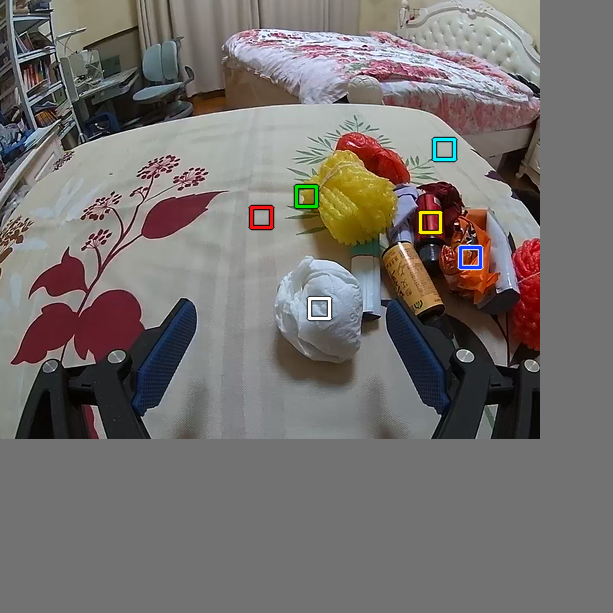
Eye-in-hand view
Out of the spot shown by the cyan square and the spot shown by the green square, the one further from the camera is the spot shown by the cyan square.
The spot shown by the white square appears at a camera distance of twelve centimetres.
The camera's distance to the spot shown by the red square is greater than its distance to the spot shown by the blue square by nine centimetres.
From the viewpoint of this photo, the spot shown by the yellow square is seventeen centimetres away.
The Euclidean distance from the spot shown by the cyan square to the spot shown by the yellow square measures twenty centimetres.
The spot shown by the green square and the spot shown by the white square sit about ten centimetres from each other.
